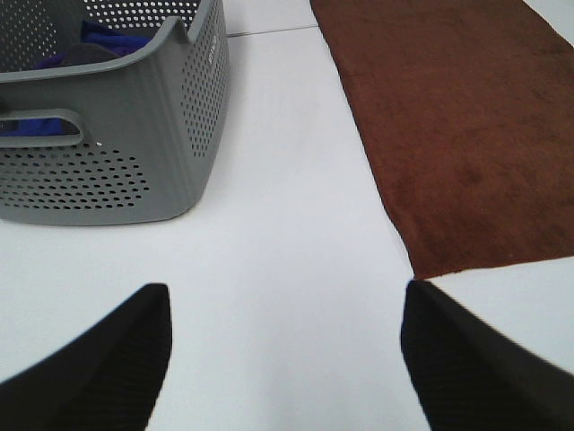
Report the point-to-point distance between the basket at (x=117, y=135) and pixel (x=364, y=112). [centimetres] Roughly 31.6 centimeters.
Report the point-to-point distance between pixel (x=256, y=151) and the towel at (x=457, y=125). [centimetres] Roughly 24.1 centimeters.
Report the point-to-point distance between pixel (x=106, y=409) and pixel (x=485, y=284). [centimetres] Roughly 38.1 centimeters.
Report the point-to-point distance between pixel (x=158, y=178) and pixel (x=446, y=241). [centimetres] Roughly 27.4 centimeters.
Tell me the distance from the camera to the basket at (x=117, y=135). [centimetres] Roughly 34.0 centimeters.
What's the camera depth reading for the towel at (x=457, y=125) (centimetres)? Roughly 53.0 centimeters.
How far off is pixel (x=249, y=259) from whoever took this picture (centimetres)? Roughly 42.0 centimeters.
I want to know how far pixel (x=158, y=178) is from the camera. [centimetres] Roughly 39.3 centimeters.
